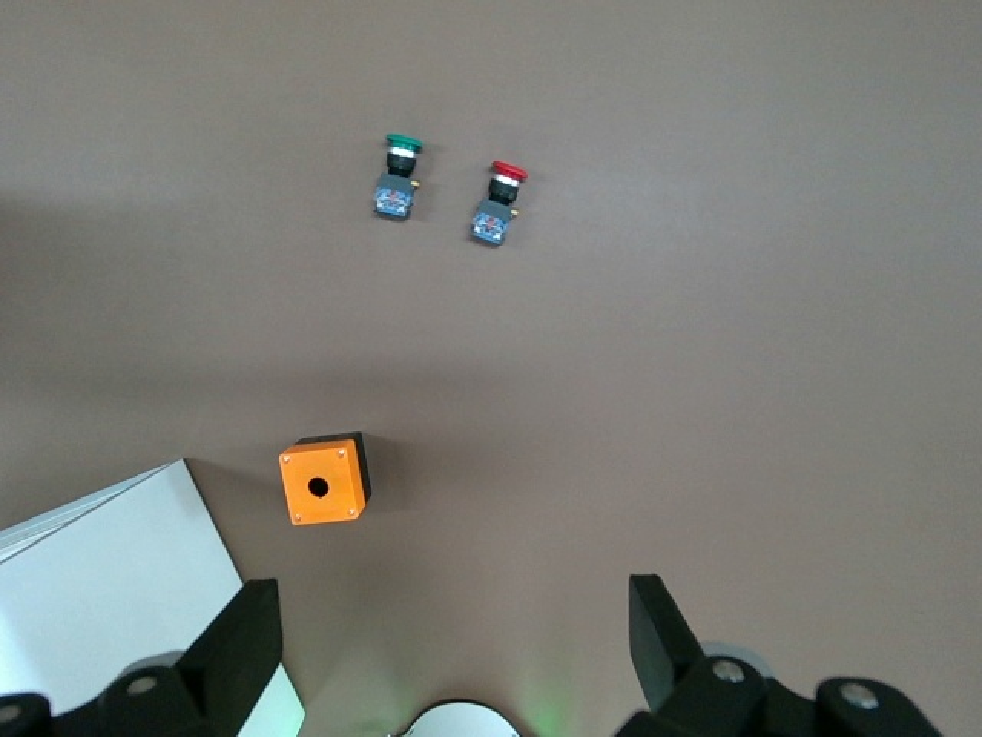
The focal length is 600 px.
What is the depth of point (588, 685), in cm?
71.4
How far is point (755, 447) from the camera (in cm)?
65.5
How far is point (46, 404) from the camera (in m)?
0.681
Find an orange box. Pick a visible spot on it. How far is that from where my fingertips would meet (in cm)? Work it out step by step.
Where the fingertips would meet: at (455, 587), depth ≈ 16.4 cm
Orange box: at (326, 467), depth ≈ 61.4 cm
Forward = object depth - fingertip depth = 61.4 - 16.4 = 45.0 cm
Right of the fingertips ≈ -16.4 cm
Down from the fingertips ≈ 4.0 cm
Straight-line distance = √(forward² + right² + down²) = √(45.0² + (-16.4)² + 4.0²) = 48.1 cm
